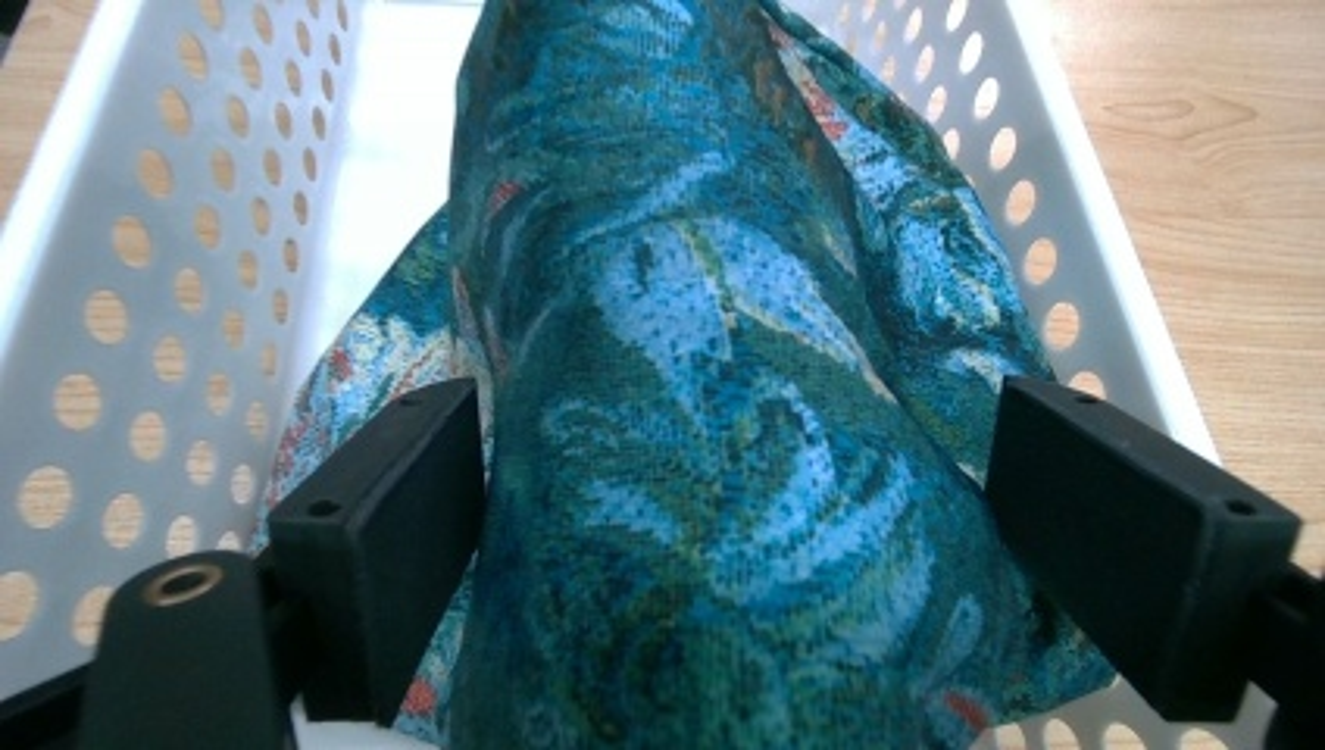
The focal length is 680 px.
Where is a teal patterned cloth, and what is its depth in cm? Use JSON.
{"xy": [704, 276], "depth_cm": 6.9}
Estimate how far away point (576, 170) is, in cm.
7.8
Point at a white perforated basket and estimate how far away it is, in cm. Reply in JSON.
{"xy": [232, 192], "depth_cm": 13.6}
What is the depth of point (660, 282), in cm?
6.9
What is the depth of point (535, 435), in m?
0.072
